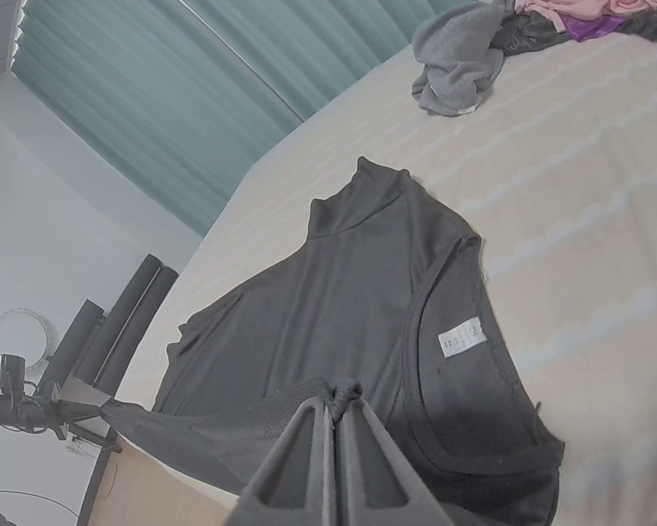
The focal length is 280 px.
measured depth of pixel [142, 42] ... 1.332 m
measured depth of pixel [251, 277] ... 0.496 m
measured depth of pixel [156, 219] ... 2.283 m
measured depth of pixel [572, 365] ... 0.124 m
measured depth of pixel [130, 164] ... 2.041 m
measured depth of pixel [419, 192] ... 0.278 m
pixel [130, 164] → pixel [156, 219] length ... 0.538 m
